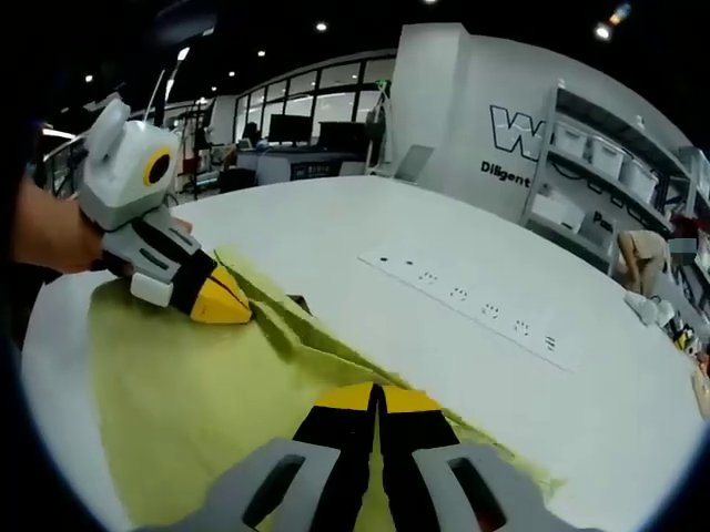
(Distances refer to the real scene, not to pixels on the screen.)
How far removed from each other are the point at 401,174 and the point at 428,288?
2008 mm

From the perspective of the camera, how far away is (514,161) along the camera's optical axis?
174.4 centimetres

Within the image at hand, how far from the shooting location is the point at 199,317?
0.431ft

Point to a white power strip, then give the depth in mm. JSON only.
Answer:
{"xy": [466, 305], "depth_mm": 235}

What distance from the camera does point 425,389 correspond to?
0.476 feet

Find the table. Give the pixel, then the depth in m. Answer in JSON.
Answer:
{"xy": [366, 233], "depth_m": 0.361}

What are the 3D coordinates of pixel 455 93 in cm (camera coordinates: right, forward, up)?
(86.6, 165.7, 180.9)

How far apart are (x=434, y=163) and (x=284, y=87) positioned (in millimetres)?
4147

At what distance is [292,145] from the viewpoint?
2.366 metres

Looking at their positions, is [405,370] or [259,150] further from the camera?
[259,150]

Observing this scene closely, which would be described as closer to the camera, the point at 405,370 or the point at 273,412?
the point at 273,412

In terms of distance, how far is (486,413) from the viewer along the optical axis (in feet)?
0.421

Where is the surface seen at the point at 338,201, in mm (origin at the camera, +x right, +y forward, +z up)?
(-63, 502, 170)

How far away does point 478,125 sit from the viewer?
1799mm

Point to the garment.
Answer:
(178,388)

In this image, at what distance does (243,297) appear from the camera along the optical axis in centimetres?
16.7

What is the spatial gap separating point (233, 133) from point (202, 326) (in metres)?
7.247

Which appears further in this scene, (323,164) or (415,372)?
(323,164)

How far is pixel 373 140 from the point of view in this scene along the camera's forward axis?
2132 millimetres

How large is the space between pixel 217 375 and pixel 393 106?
8.667 feet
